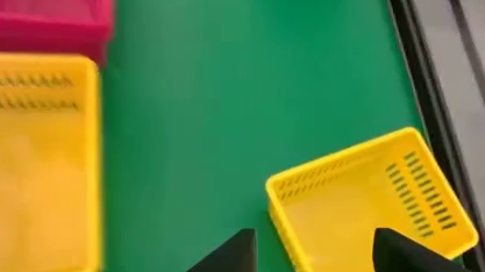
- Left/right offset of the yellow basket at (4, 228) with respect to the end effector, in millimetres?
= left: 199
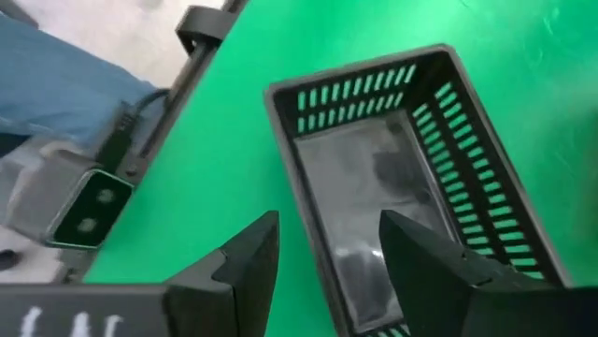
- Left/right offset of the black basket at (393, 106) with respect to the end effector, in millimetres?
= right: 52
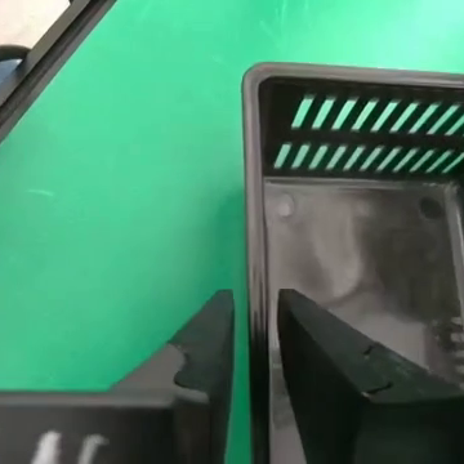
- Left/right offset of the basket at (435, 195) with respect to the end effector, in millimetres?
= right: 73
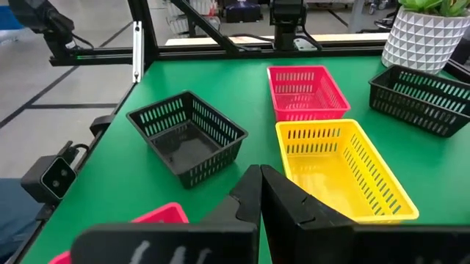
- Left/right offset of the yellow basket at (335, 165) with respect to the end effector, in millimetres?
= right: 124
